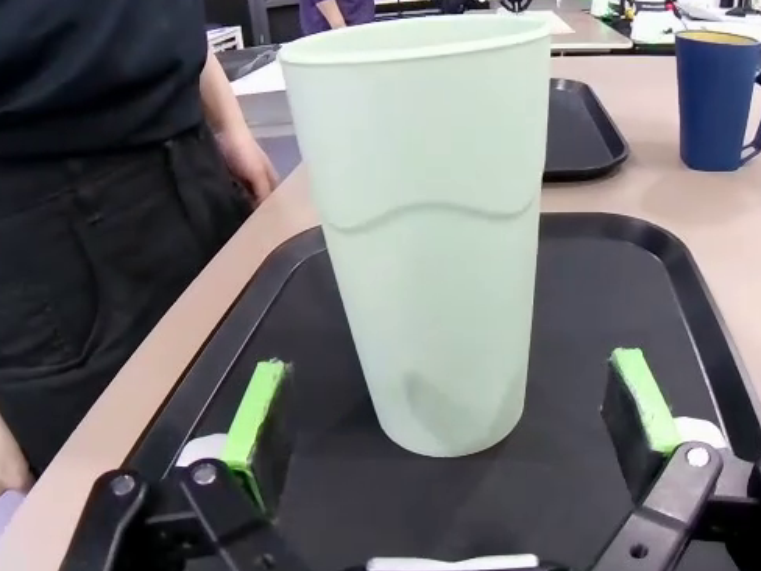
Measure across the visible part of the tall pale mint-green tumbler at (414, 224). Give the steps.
True size ≈ 17.0 cm
Endpoints: (414, 19), (414, 451)
Size in the image = 451 - 19 = 432 px
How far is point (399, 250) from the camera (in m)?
0.168
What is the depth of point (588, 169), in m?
0.457
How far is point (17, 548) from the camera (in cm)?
15.9
